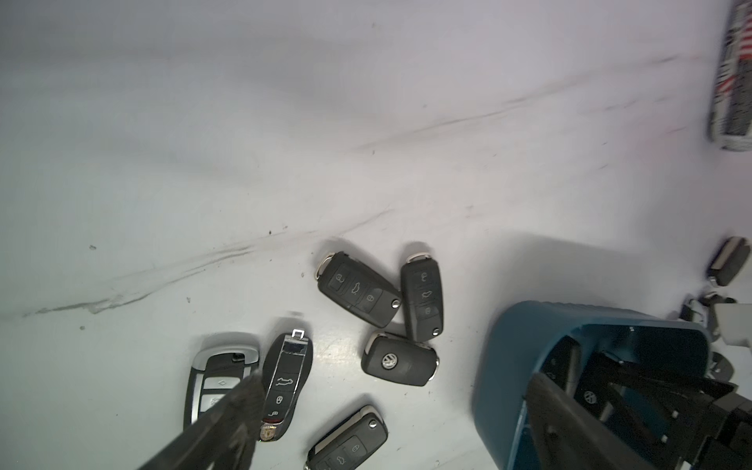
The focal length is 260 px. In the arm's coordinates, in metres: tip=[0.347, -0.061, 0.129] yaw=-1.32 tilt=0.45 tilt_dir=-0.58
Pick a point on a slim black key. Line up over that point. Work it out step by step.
Slim black key: at (351, 282)
Going straight down, the gripper lands at: (337, 285)
Error right in the picture ~ 0.010 m
Error up in the picture ~ 0.000 m
Picture right, in the arm's axes = (cos(yaw), sin(yaw)) = (cos(-1.32), sin(-1.32)) = (0.248, -0.969)
Picture up, in the arm's axes = (-sin(yaw), cos(yaw)) = (0.969, 0.248)
Move = error right * picture right + error up * picture up = 0.010 * (0.248, -0.969) + 0.000 * (0.969, 0.248) = (0.002, -0.010) m
New position = tip + move = (0.347, -0.061) + (0.002, -0.010) = (0.349, -0.071) m
Distance to move = sqrt(0.002**2 + (-0.010)**2) = 0.010 m
Lined up before the move (within 0.02 m)? 0.010 < 0.02, so yes
